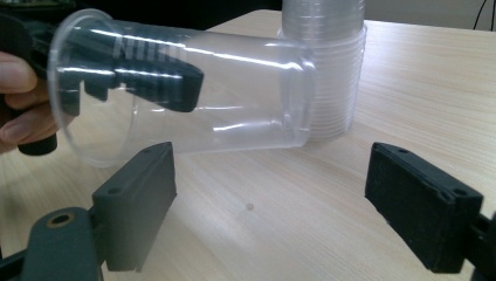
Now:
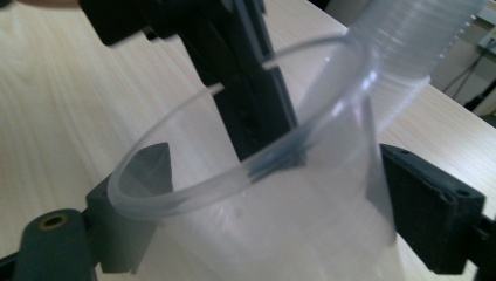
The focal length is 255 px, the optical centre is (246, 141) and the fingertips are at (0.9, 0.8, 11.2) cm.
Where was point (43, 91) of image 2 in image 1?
[90, 174]
